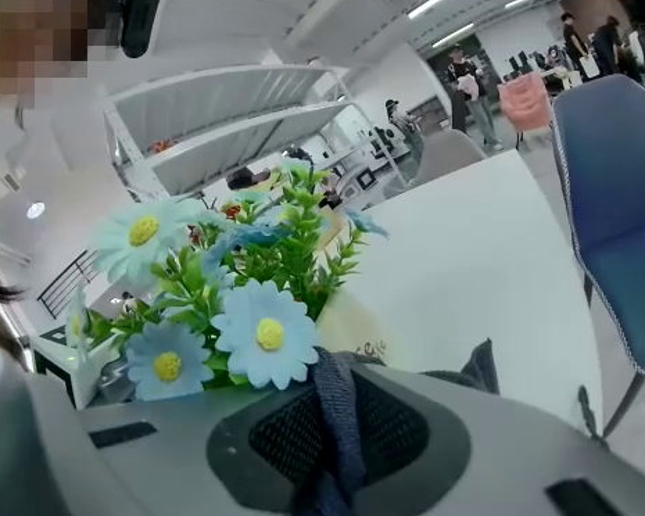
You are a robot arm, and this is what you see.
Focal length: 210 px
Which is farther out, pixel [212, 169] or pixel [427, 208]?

I think pixel [212, 169].

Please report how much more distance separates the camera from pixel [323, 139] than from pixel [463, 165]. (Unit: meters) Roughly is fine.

About 1.4 metres.

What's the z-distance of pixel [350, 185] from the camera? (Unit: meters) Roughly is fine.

Roughly 1.8 metres from the viewpoint.

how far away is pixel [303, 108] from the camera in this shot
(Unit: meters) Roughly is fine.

About 1.4 metres from the camera.

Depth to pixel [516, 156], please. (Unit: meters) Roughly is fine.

I'd say 0.3 metres.

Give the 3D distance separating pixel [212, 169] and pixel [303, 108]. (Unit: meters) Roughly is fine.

About 0.8 metres apart.

